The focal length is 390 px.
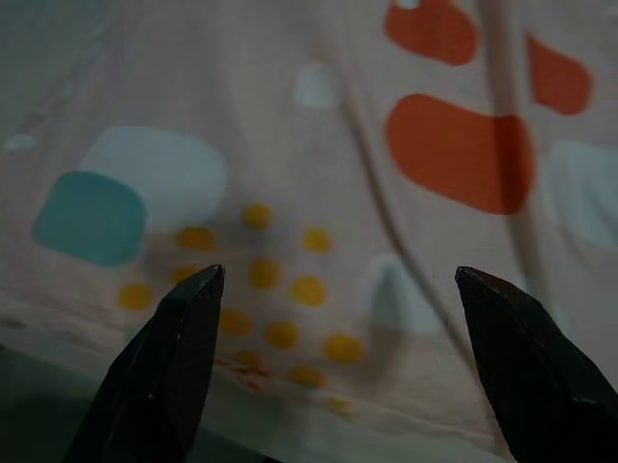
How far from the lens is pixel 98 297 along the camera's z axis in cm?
17.3

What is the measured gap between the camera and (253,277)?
16.7cm

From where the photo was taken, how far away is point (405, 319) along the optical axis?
6.21 inches

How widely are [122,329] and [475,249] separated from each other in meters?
0.156

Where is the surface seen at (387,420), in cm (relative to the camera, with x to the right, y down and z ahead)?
(3.6, 8.9, 18.0)

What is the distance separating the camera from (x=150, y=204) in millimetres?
171

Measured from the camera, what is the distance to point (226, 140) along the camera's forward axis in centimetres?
17.2

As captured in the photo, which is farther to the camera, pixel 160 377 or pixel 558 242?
pixel 558 242

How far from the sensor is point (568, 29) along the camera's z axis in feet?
0.637

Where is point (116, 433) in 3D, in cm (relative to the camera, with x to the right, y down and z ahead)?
(-3.0, 3.3, 6.2)

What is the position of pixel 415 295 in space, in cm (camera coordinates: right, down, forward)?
(4.3, 2.7, 15.6)

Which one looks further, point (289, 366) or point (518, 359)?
point (289, 366)

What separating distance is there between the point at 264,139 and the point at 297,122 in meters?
0.016

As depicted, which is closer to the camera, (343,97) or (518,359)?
(518,359)

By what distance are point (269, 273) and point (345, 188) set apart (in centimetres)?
4.7

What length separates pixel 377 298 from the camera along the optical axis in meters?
0.159

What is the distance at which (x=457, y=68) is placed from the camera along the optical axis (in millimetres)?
183

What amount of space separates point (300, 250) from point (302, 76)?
3.09 inches

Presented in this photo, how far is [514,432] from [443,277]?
0.254 ft

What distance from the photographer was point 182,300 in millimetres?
85
